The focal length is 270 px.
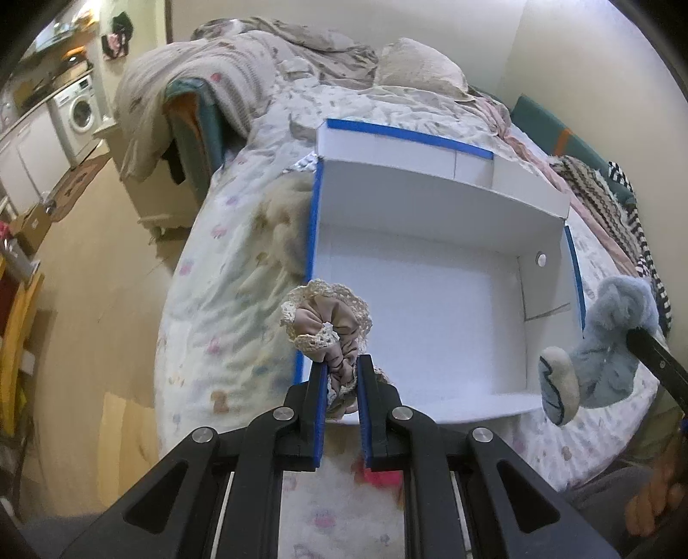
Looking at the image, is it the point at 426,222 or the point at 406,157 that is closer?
the point at 426,222

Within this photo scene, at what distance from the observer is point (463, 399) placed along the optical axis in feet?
0.940

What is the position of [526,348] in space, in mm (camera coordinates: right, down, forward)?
(281, 86, 325)

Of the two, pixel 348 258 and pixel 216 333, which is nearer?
pixel 216 333

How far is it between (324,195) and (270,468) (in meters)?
0.274

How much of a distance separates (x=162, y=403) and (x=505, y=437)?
43.4 cm

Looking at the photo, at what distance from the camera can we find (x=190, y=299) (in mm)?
312

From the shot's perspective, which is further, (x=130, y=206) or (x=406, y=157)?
(x=130, y=206)

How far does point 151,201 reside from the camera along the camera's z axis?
0.729m

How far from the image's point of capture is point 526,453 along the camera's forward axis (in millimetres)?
250

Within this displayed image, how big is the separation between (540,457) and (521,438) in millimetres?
59

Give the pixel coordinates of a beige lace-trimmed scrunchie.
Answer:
(327,317)

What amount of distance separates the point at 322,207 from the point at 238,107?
338 millimetres

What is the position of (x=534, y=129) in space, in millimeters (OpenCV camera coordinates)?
(1047, -884, 937)

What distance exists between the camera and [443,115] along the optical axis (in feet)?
2.539

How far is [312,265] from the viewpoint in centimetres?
20.4

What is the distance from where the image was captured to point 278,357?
0.948 feet

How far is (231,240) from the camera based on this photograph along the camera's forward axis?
0.350 meters
